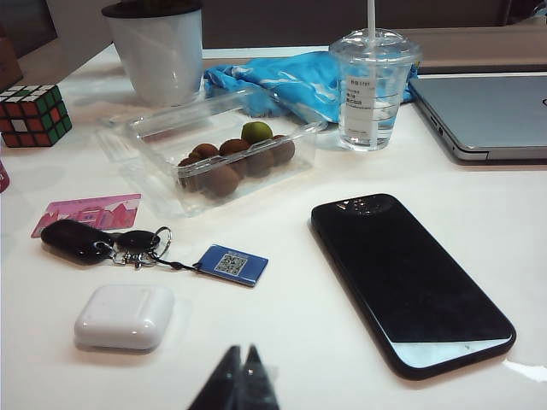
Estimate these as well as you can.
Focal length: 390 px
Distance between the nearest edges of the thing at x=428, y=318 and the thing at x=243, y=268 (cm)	4.6
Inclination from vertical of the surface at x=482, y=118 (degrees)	89
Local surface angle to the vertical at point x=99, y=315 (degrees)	88
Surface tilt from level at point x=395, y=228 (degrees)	1
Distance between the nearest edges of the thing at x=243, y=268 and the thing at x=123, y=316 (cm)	3.4
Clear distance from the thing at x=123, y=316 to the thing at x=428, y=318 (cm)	11.6
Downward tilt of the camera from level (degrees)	35
